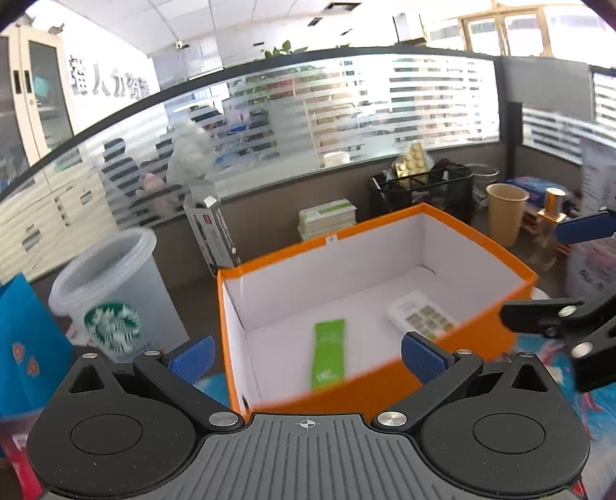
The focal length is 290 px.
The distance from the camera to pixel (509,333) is 9.3 inches.
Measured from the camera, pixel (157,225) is 18.4 inches away.
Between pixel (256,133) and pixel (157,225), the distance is 9.5 inches.
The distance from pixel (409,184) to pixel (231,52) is 196.3 inches.
